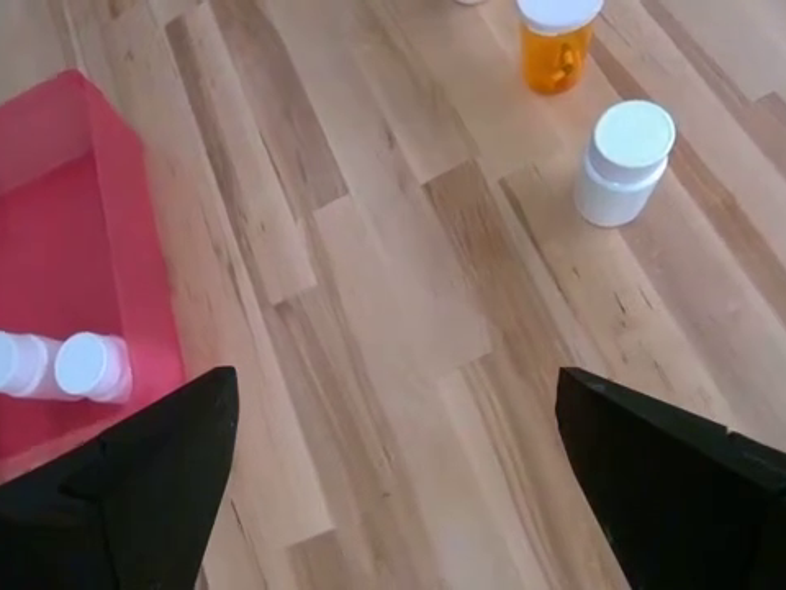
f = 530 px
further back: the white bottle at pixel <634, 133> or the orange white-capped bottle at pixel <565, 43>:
the orange white-capped bottle
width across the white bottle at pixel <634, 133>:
3.8 cm
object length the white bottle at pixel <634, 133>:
7.2 cm
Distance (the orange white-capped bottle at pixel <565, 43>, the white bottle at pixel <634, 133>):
7.9 cm
